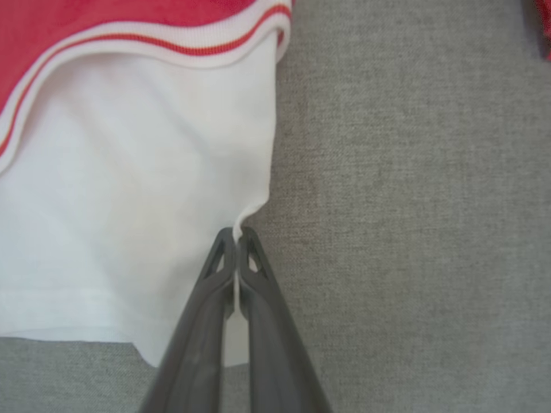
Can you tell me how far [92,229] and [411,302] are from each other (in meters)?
0.12

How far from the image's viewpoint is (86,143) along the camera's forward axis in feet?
0.30

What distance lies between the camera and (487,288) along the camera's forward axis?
10.9 cm

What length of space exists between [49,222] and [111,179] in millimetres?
30

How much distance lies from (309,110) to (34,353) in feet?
0.49

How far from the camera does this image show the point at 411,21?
0.10m

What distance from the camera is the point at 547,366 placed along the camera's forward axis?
0.11m

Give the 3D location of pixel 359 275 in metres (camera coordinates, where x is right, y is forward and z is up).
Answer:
(0.031, 0.107, -0.025)

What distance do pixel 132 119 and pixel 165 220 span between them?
3.8cm

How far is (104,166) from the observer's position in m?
0.09

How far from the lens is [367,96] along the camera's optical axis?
10.4cm

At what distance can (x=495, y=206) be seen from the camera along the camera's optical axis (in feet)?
0.35

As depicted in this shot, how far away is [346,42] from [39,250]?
5.41 inches

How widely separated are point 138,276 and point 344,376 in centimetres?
8.6

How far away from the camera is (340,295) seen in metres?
0.11

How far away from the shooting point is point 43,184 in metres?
0.09

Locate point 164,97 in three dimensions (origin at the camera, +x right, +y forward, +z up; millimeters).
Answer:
(-38, 92, 37)

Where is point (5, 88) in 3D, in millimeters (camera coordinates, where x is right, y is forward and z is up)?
(-100, 92, 44)
